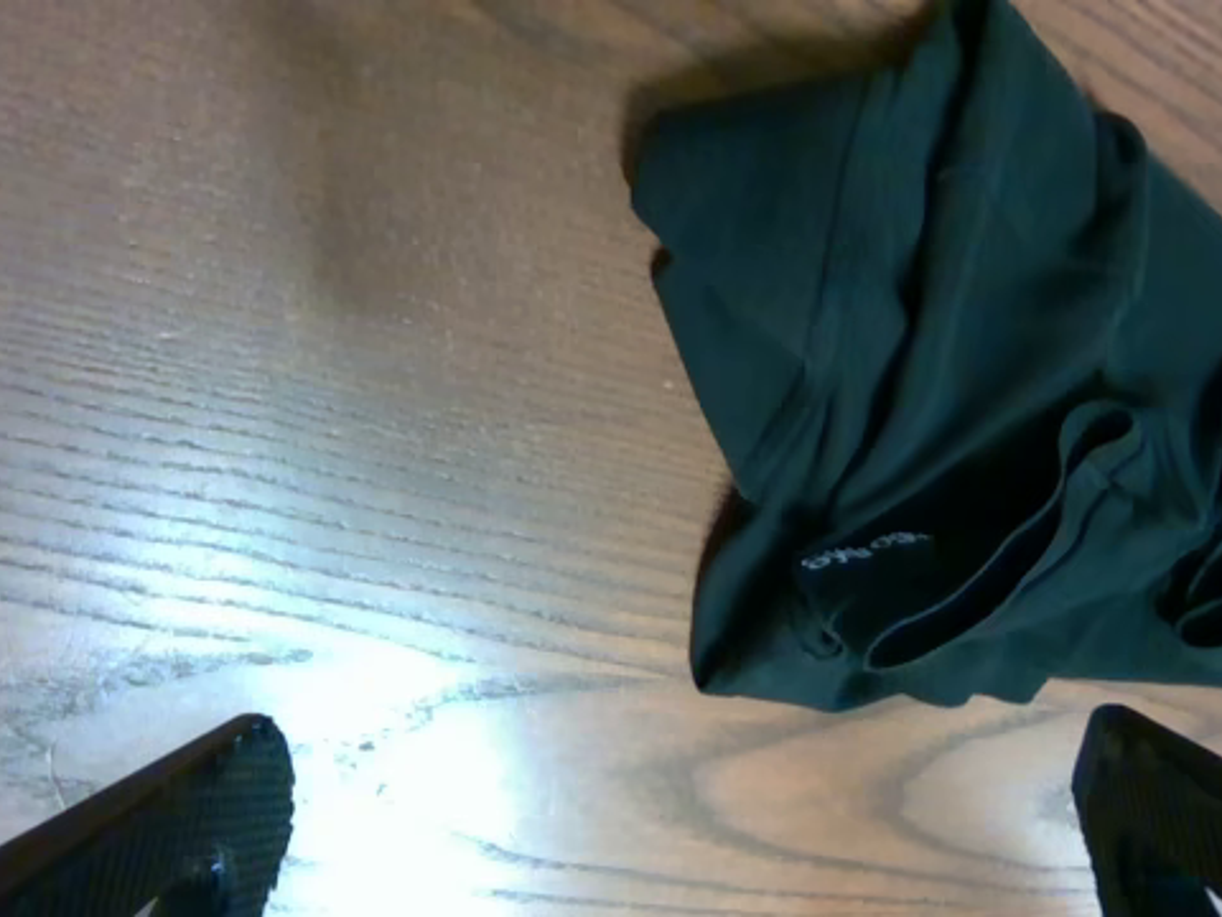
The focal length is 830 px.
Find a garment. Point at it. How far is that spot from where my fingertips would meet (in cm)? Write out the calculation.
Where the fingertips would meet: pixel (657, 752), depth ≈ 9.5 cm
Garment: pixel (1098, 447), depth ≈ 30.3 cm
Forward = object depth - fingertip depth = 30.3 - 9.5 = 20.8 cm
Right of the fingertips ≈ 16.0 cm
Down from the fingertips ≈ -3.8 cm
Distance = sqrt(forward^2 + right^2 + down^2) = sqrt(20.8^2 + 16.0^2 + (-3.8)^2) = 26.5 cm
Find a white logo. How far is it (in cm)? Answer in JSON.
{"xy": [838, 556], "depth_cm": 28.8}
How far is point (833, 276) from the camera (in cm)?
26.0
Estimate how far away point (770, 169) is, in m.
0.249
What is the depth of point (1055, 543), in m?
0.292
